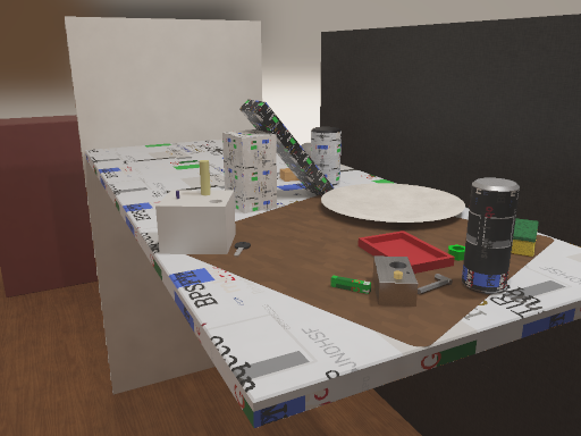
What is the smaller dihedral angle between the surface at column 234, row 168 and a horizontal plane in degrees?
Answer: Approximately 90 degrees
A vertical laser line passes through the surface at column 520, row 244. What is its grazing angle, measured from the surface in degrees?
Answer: Approximately 1 degree
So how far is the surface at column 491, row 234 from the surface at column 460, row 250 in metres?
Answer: Approximately 0.146 m
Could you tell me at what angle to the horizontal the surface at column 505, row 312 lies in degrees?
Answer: Approximately 0 degrees
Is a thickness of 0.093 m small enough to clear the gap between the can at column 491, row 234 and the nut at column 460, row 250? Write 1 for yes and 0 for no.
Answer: 0
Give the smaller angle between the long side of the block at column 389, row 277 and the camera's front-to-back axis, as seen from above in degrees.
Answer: Approximately 4 degrees
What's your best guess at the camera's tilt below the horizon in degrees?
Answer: Approximately 18 degrees
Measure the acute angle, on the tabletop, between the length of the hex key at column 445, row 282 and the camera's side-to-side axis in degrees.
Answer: Approximately 34 degrees
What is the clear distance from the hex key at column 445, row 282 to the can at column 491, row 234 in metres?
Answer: Approximately 0.011 m
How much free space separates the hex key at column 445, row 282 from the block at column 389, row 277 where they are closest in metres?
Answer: Approximately 0.005 m
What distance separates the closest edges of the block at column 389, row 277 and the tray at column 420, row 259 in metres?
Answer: Approximately 0.006 m
